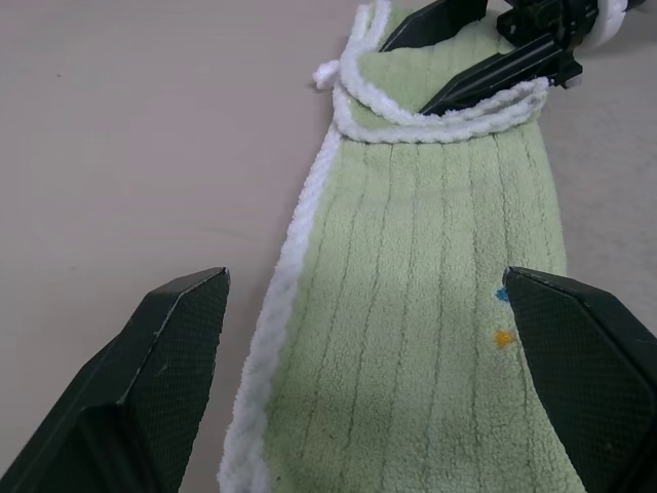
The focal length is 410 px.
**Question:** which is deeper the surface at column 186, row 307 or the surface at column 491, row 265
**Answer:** That would be the surface at column 491, row 265.

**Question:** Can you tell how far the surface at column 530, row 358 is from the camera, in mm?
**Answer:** That's 91 millimeters.

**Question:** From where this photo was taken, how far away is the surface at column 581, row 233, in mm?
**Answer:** 173 millimeters, roughly.

